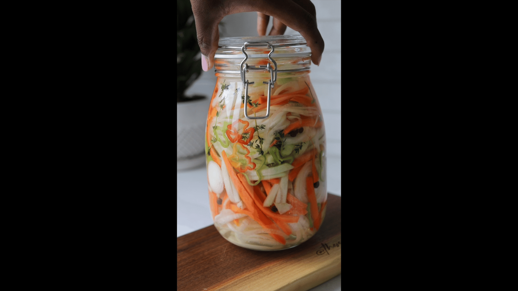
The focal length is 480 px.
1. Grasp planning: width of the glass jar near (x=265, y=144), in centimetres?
11.1
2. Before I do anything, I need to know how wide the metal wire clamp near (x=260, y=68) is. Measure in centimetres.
3.2
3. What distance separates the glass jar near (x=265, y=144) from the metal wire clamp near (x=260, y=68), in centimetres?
7.0
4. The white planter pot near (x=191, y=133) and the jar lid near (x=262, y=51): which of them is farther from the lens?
white planter pot
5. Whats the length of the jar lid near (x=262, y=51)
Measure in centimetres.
8.4
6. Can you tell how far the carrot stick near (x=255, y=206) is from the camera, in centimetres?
44.9
